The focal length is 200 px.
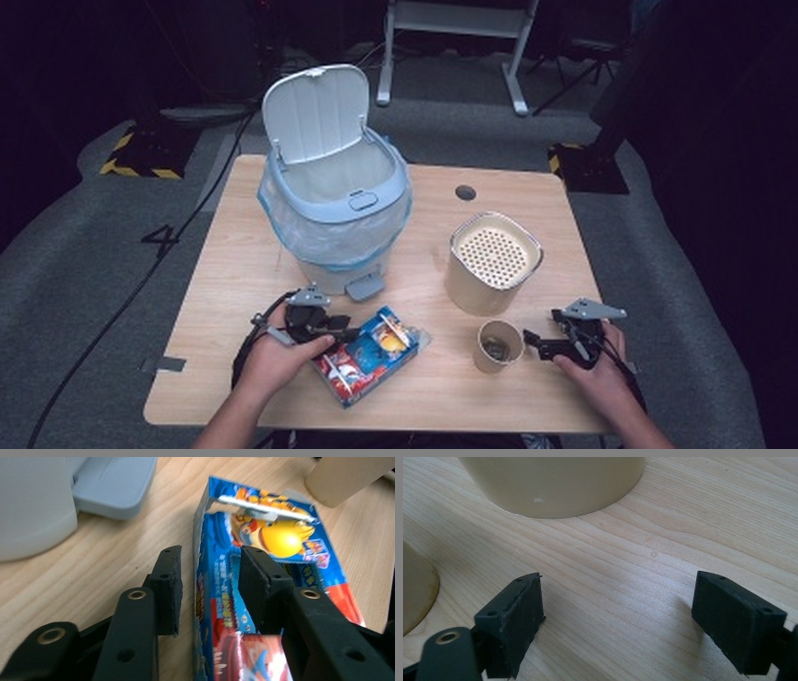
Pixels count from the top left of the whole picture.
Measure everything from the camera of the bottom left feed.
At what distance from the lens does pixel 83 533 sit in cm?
13.5

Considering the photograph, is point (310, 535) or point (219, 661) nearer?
point (219, 661)

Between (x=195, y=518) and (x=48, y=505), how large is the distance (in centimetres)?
9.9

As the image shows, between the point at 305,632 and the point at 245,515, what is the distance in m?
0.103

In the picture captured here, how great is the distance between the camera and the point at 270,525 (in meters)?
0.148

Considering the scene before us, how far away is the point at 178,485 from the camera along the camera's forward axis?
18.6cm

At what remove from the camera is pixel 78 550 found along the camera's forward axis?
0.424 feet

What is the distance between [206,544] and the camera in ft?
0.416

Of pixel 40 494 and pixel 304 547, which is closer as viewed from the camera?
pixel 40 494

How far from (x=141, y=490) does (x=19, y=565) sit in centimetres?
8.3

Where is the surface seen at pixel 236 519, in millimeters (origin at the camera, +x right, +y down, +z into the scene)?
(27, -34, 142)

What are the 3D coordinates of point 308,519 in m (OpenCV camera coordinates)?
(0.084, -0.038, 0.152)

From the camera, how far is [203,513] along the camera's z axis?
14.0 centimetres

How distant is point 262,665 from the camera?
9.7 centimetres

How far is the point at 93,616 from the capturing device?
0.377ft

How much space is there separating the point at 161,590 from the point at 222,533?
0.070 meters
